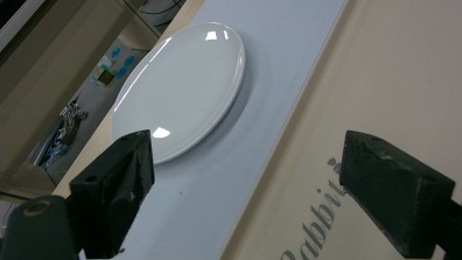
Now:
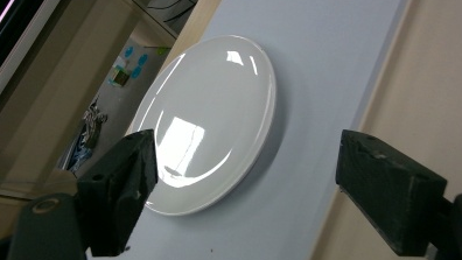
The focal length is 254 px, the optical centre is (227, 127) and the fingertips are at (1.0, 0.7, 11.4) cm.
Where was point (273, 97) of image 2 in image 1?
[242, 67]
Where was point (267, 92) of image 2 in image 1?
[237, 64]
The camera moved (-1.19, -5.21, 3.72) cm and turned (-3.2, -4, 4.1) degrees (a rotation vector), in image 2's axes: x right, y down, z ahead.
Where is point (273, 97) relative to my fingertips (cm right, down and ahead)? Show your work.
Match in image 1: (242, 67)
Lens distortion: small
Without the rotation = (242, 67) rotated by (3.2, 4, -4.1) degrees = (255, 50)
Shift in y = 50 − 97 = -47 px
Pixels from centre = 50 − 127 = -77 px
Depth = (focal length × move down − pixels from centre × move ahead) ÷ shift = (254 × (-5.21) − (-77) × 3.72) ÷ (-47) = (-1323.34 − (-286.44)) ÷ (-47) = -1036.9 ÷ (-47) = 22.1 cm
Right of the camera = (x − centre x) × depth ÷ focal length = (273 − 227) × 22.1 ÷ 254 = 4.0 cm
Down from the camera = (y − centre y) × depth ÷ focal length = (97 − 127) × 22.1 ÷ 254 = -2.6 cm
Offset = (right, down, depth) − fingertips = (4.0, -2.6, 22.1) − (1.0, 0.7, 11.4) = (3.0, -3.3, 10.7) cm
Would the fingertips close on that exact spot? no
